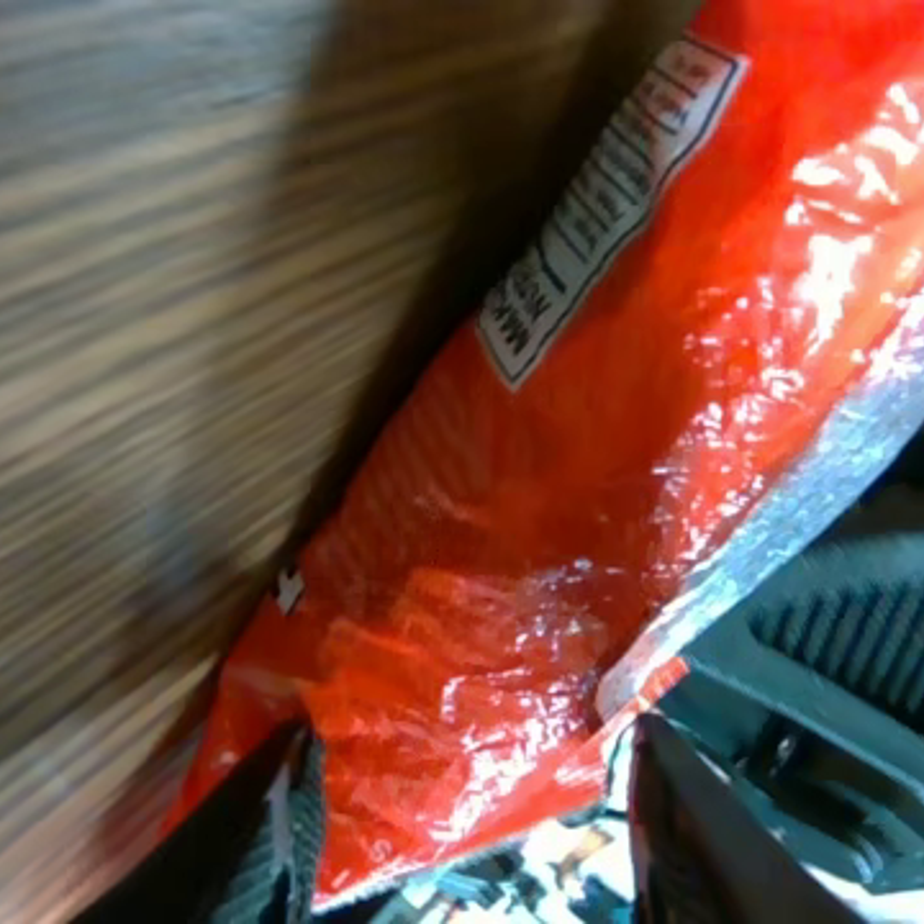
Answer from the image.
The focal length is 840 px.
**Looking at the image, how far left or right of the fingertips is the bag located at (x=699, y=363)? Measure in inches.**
Approximately 0.8 in right.

